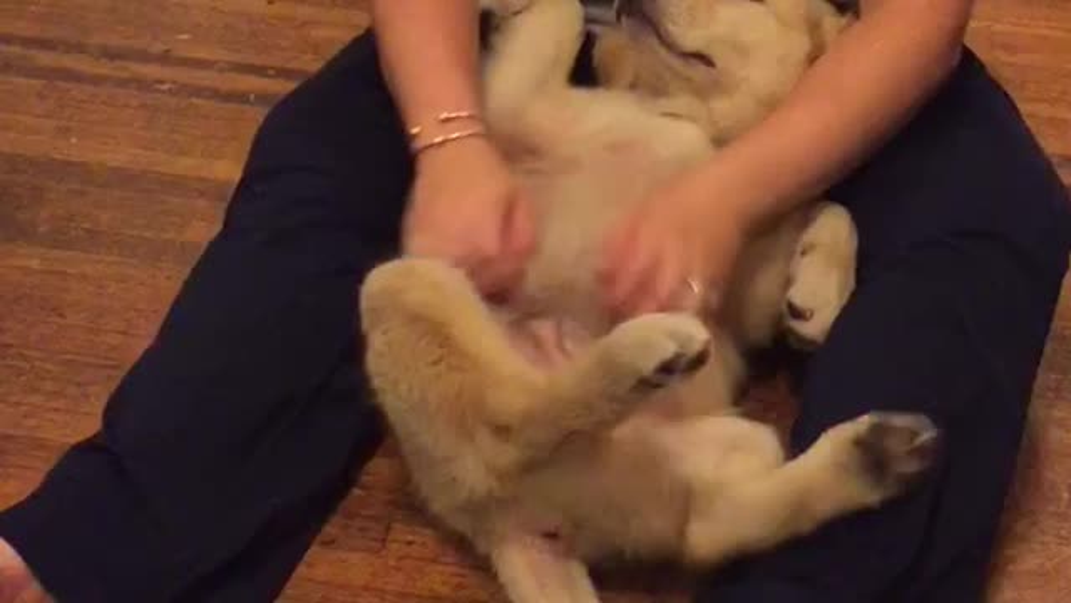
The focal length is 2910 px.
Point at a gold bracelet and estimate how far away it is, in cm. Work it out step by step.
Location: (447, 139)
Edge pixels: (414, 149), (486, 131)
Apparent span = √((486 − 414)² + (149 − 131)²) = 74 px
True span ≈ 5.8 cm
Distance = focal length × true span / apparent span = 2910 × 5.8 / 74 = 228.1 cm
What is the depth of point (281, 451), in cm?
231.8
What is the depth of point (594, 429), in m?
2.097
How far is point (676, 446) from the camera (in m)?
2.208
